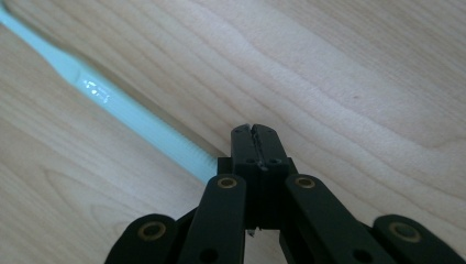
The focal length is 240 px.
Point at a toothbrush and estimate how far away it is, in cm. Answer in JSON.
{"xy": [81, 76], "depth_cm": 11.4}
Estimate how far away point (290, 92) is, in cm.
10.8
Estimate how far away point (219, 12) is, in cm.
10.8
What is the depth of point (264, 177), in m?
0.075
